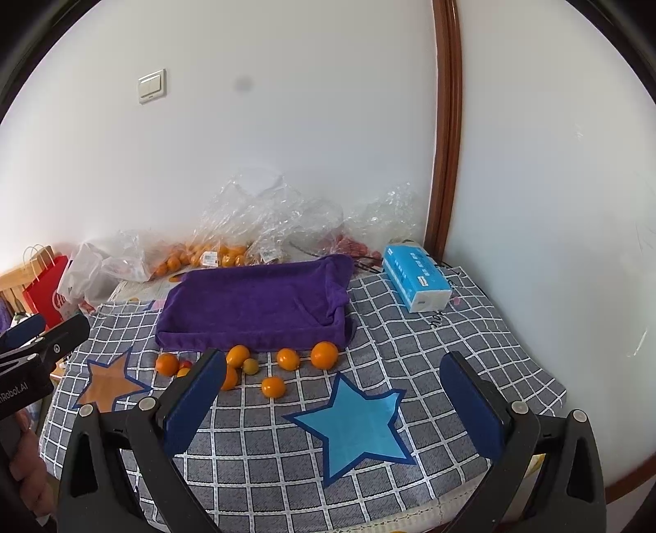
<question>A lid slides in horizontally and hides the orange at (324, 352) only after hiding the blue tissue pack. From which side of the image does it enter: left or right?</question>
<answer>right</answer>
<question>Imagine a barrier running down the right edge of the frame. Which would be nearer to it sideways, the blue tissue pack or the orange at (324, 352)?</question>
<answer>the blue tissue pack</answer>
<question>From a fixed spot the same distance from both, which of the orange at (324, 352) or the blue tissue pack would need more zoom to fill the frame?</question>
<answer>the orange</answer>
